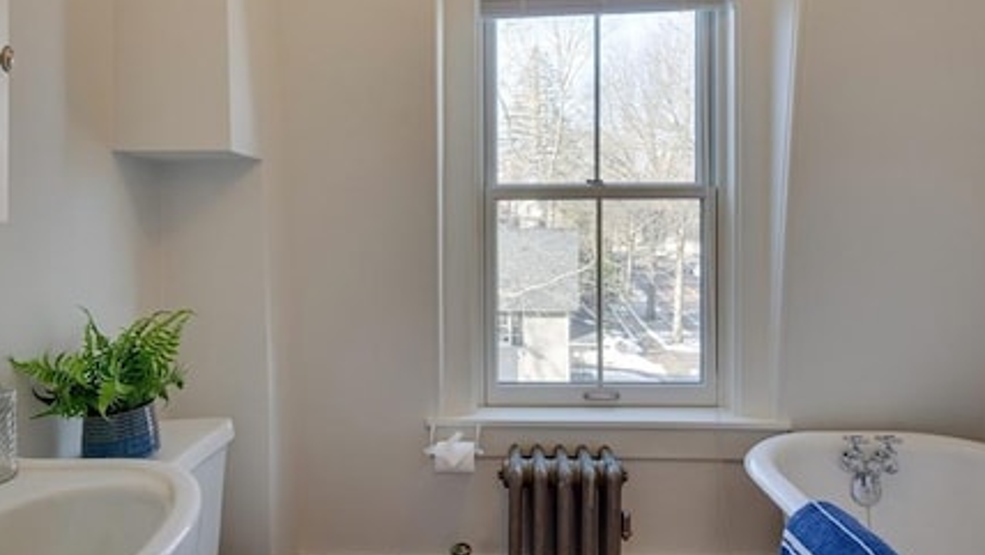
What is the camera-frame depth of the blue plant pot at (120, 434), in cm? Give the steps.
Edge pixels: (81, 431), (159, 431)
True size across the view ≈ 15.3 cm
Size in the image = 159 − 81 = 78 px
Focal length ≈ 610 px
Depth = focal length × true size / size in the image = 610 × 15.3 / 78 = 119.7 cm
